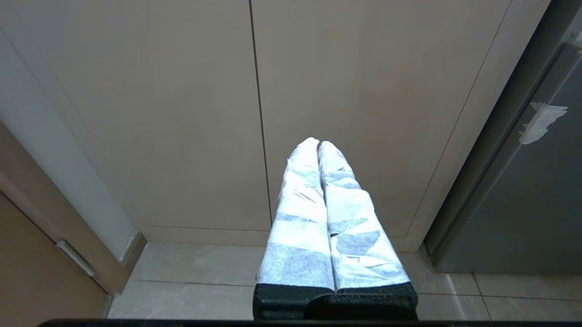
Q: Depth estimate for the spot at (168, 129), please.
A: 35.1 in.
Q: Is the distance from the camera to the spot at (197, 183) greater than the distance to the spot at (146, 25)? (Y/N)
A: Y.
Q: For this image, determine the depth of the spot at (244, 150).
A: Roughly 36.4 in.
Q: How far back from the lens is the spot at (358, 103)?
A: About 30.2 in.
